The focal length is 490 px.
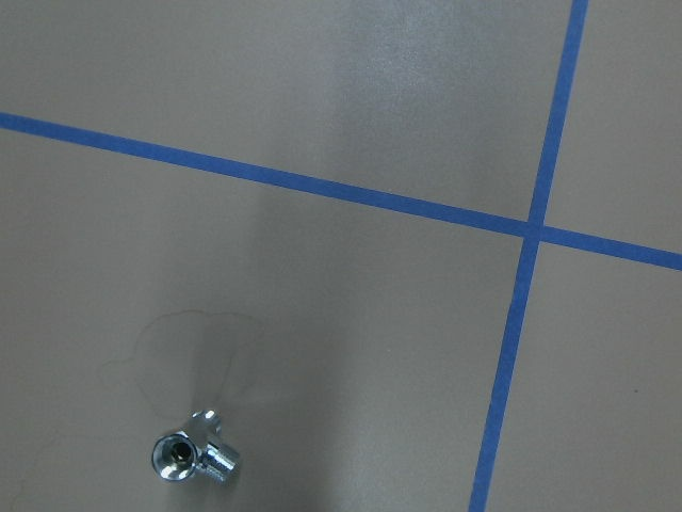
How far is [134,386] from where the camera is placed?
0.315 m

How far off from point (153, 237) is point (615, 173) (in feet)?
0.987

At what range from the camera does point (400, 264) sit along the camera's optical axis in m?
0.316

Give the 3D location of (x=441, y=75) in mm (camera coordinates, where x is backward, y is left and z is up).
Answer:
(-320, -65, 117)

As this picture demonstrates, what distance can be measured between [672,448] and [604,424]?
4.6 centimetres

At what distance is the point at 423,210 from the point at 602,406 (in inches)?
6.63

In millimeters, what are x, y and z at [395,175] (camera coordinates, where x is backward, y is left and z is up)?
(-318, -35, 51)

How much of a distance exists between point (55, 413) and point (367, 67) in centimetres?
30.1

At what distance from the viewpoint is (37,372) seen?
0.316 metres

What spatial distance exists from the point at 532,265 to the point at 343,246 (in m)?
0.121

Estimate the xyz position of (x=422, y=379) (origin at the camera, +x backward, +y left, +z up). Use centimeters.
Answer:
(-31.4, -5.2, -7.9)

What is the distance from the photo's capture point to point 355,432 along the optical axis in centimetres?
31.3

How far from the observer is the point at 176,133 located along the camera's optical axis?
0.321 metres

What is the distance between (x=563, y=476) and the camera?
1.017 ft

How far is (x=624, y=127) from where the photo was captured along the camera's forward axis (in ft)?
1.041

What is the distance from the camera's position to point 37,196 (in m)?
0.321

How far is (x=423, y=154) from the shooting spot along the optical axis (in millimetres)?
319

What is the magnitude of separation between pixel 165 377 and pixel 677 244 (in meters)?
0.339
